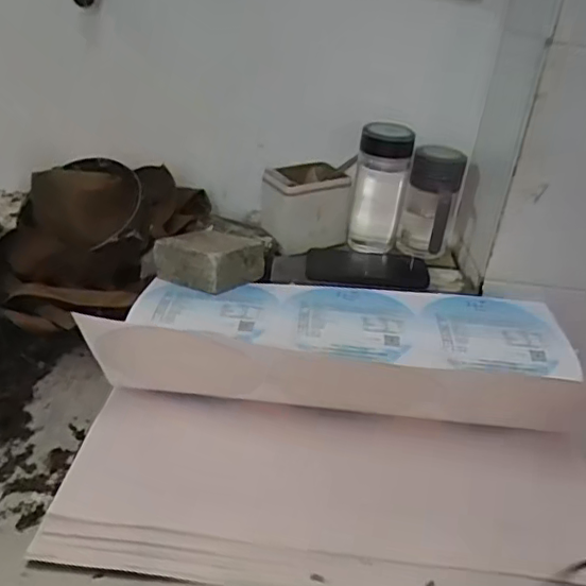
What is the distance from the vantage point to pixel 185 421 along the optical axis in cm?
60.4

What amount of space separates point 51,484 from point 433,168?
629 mm

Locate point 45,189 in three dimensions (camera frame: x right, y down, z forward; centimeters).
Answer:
(-32.9, -13.8, 81.1)

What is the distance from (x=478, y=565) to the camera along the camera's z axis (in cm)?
49.8

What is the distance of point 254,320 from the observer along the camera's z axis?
0.678 metres

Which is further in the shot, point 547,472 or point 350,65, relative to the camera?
point 350,65

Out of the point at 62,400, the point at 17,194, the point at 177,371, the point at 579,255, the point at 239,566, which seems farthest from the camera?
the point at 17,194

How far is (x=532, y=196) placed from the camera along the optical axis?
786mm

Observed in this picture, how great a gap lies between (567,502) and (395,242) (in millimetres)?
486

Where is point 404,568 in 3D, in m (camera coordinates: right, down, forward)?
(0.091, 0.223, 0.494)

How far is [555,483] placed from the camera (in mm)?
622

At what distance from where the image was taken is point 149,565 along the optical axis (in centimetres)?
47.6

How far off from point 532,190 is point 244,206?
43.6 cm

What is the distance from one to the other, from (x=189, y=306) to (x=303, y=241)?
0.299m

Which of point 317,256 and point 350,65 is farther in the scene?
point 317,256

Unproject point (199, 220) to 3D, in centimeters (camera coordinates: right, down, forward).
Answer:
(-14.1, -10.9, 91.9)

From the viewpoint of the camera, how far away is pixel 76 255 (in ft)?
2.538

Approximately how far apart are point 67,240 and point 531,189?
23.27 inches

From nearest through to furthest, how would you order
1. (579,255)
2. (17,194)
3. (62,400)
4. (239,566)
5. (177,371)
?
(239,566)
(177,371)
(62,400)
(579,255)
(17,194)

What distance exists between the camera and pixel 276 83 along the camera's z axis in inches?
33.22

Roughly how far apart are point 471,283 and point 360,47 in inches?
15.09

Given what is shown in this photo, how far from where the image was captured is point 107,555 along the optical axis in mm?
479
